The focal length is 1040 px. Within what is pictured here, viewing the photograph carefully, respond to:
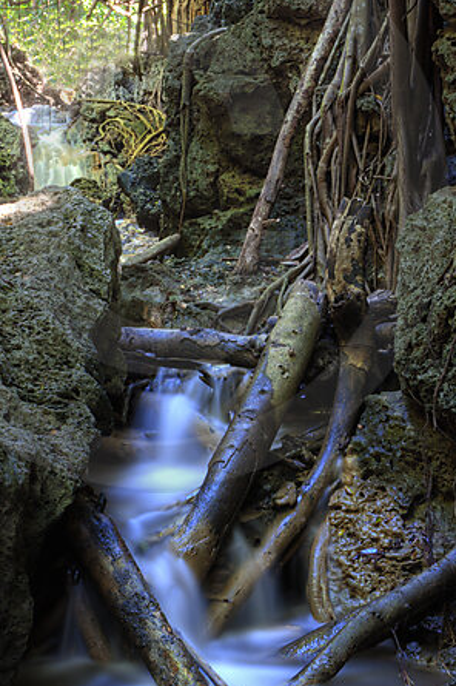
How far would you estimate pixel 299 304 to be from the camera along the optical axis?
500 cm

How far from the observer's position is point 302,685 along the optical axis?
3452mm

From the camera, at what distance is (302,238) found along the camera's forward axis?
25.1 feet

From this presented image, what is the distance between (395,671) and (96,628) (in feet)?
3.18

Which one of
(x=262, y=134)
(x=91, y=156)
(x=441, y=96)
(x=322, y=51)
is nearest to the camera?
(x=441, y=96)

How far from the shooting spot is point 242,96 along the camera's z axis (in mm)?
8163

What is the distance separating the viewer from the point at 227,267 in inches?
309

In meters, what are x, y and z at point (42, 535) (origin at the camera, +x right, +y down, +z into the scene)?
(-0.60, 0.60, 3.41)

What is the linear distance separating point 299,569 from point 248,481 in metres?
0.40

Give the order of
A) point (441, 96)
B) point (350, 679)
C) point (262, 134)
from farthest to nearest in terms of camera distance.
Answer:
point (262, 134) → point (441, 96) → point (350, 679)

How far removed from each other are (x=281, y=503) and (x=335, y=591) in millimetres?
498

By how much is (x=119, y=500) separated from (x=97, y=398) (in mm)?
545

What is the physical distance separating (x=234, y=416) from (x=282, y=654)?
112cm

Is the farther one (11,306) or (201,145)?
(201,145)

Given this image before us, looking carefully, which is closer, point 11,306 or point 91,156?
point 11,306

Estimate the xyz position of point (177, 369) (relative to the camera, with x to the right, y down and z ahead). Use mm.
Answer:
(-257, 119, 5309)

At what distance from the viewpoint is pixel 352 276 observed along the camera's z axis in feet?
17.8

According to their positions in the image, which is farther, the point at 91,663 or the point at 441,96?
the point at 441,96

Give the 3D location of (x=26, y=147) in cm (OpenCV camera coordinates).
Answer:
(-84, -81, 422)

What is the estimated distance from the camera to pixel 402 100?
4.68 m

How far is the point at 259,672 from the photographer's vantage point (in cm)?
361

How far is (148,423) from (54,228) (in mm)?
1047

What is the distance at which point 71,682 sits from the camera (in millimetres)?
3432
